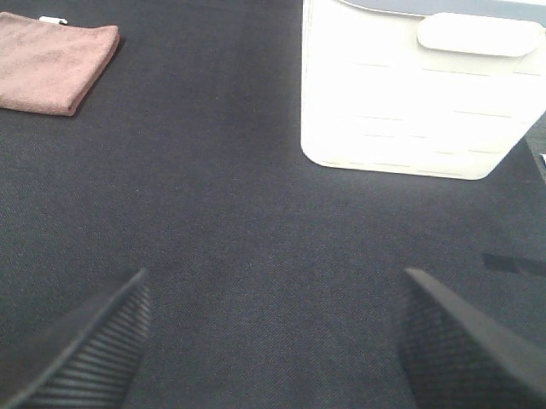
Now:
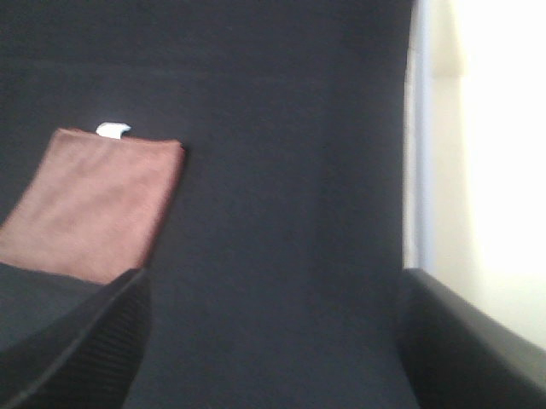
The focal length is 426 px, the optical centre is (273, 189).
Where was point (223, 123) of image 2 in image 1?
[155, 27]
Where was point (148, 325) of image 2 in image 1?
on the gripper
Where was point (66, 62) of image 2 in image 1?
out of view
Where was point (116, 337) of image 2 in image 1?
on the gripper
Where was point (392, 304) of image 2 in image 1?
[292, 133]
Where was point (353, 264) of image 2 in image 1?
[262, 111]
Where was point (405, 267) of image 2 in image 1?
[302, 113]
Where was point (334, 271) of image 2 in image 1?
[248, 114]
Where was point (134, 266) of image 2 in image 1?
[70, 100]
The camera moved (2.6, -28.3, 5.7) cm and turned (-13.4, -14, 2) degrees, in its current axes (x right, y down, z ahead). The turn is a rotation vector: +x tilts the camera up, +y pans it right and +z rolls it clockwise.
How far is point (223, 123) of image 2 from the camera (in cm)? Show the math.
Match in image 1: (155, 27)
Lens distortion: small
Corrected for the turn = (155, 27) rotated by (13.4, 14, -2) degrees = (247, -88)
Shift in y = -88 - 123 = -211 px
Pixels from centre = -88 - 189 = -277 px
Depth = (focal length * move down - pixels from centre * move ahead) / shift = (426 * (-28.3) - (-277) * 5.7) / (-211) = (-12055.8 - (-1578.9)) / (-211) = -10476.9 / (-211) = 49.7 cm
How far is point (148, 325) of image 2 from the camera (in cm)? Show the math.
Match in image 1: it moves with the camera, so can't triangulate
Depth ~ 11.8 cm
